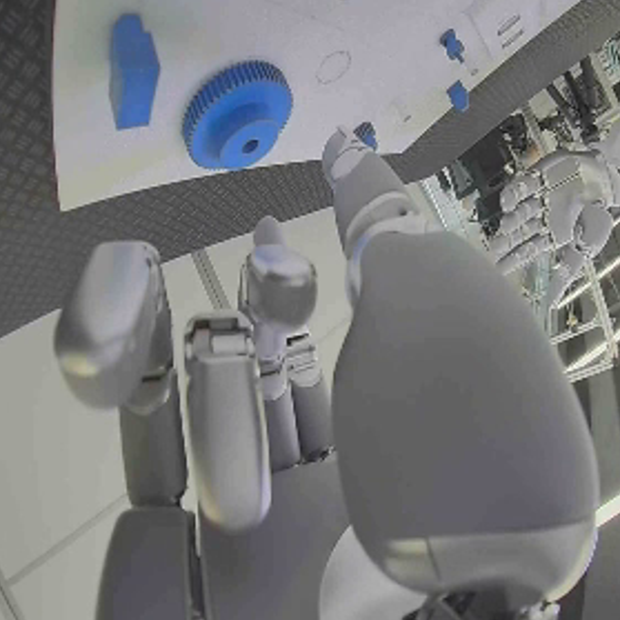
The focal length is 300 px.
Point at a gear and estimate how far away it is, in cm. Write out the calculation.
Location: (236, 116)
Endpoints: (194, 161), (280, 74)
Apparent size = √((280 - 194)² + (161 - 74)²) = 122 px
Real size ≈ 5.7 cm
Distance from the camera = focal length × real size / apparent size = 300 × 5.7 / 122 = 14.0 cm
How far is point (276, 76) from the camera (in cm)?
13.5
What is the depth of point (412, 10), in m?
0.153
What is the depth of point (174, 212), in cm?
20.9
